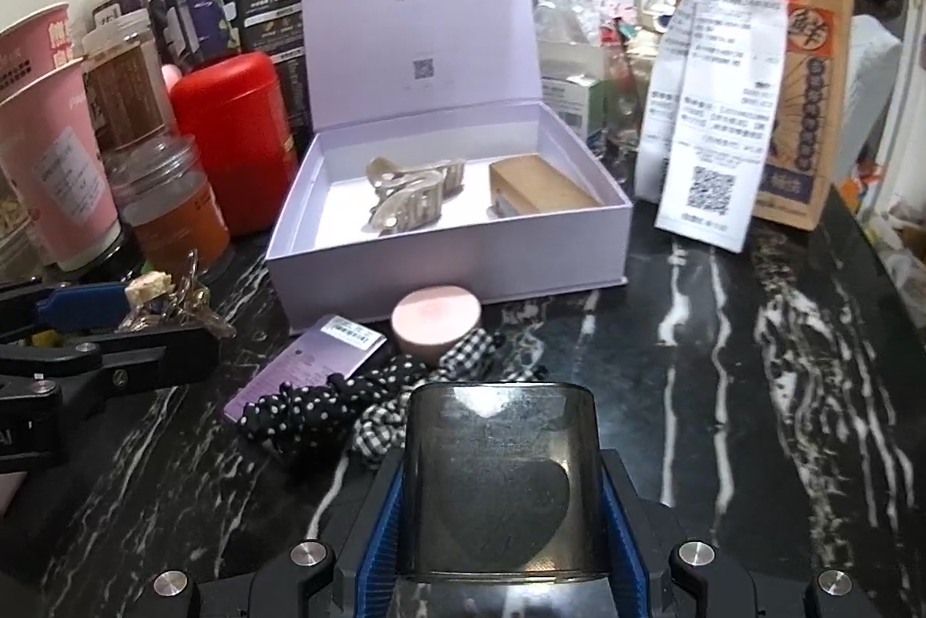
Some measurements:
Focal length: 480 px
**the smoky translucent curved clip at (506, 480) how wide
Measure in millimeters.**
Somewhere near 43 millimeters.

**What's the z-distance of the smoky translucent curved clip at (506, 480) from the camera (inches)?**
I'd say 3.8 inches.

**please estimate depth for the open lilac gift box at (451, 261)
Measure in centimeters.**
It's roughly 27.6 centimeters from the lens.

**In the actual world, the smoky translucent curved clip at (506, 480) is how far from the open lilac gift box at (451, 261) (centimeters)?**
I get 19.5 centimeters.

